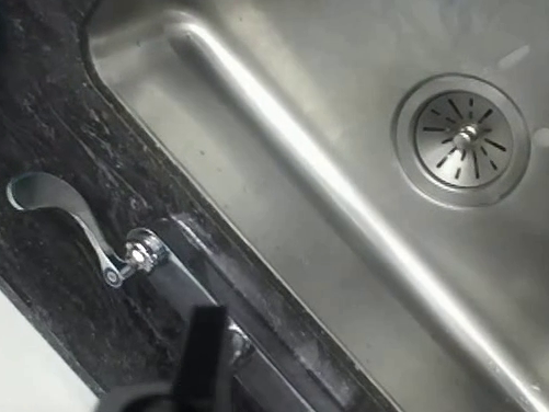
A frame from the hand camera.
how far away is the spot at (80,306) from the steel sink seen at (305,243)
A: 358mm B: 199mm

B

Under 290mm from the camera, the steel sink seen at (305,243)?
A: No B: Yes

A

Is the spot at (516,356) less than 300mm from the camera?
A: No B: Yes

A

